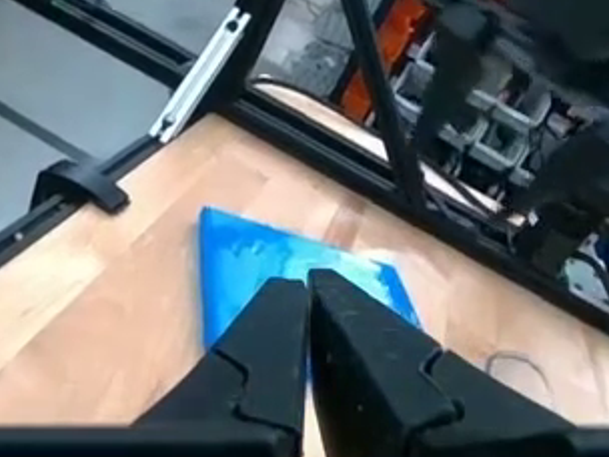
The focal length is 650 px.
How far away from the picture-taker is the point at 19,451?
3.4 centimetres

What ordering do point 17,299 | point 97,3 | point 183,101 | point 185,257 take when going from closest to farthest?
point 17,299, point 185,257, point 183,101, point 97,3

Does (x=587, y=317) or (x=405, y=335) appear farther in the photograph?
(x=587, y=317)

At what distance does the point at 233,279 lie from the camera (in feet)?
1.417

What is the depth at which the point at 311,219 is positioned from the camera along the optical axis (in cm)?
57.4

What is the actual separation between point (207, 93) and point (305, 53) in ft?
7.959

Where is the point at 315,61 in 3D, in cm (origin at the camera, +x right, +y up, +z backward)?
(4.4, 75.4, -288.7)

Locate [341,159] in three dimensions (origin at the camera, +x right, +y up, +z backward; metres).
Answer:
(0.036, 0.071, -0.662)

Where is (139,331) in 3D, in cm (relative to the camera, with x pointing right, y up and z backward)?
(-9.7, -6.0, -37.4)

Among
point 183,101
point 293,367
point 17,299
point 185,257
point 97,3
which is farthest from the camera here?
point 97,3

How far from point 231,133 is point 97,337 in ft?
1.061

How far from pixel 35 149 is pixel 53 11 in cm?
136.0

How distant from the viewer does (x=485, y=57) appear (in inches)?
13.94

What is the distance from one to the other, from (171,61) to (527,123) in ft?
5.635

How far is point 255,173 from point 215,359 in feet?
1.731

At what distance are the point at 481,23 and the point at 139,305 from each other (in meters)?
0.251

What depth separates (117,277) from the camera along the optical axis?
401mm

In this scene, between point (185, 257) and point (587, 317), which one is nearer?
point (185, 257)

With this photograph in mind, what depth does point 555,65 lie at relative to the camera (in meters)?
0.325

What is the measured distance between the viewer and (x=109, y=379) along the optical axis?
0.338 meters

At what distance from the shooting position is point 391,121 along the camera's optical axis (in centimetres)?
62.2

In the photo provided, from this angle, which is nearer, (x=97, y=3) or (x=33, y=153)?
(x=97, y=3)

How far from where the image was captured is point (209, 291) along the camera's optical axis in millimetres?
416
